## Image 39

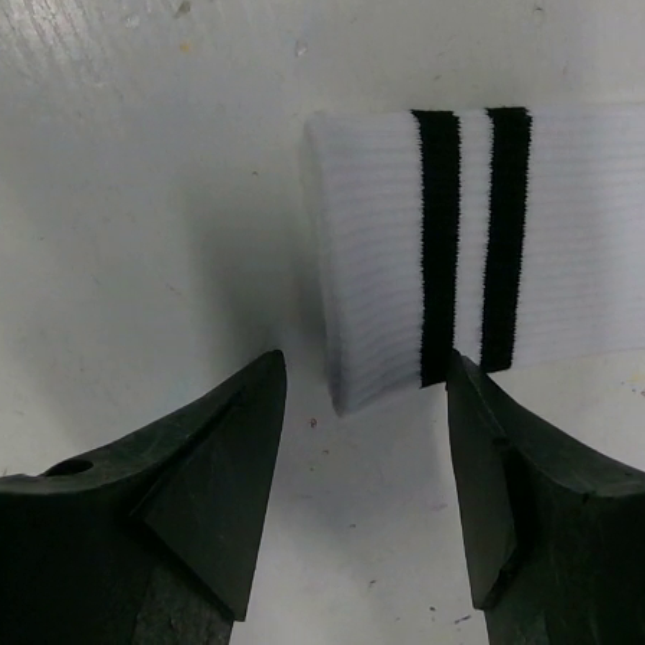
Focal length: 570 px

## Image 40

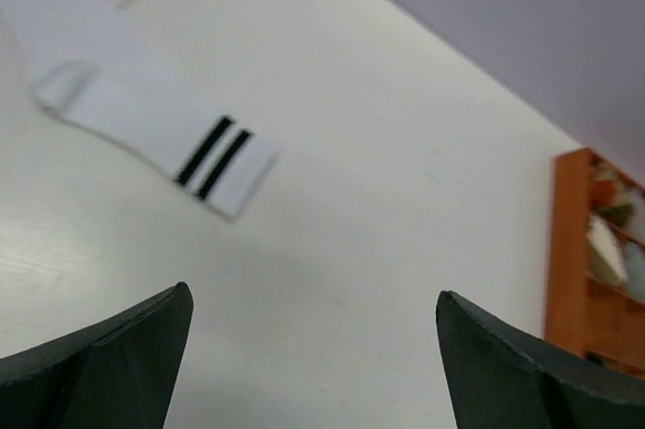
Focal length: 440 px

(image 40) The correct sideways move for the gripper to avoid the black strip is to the right.
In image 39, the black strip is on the right.
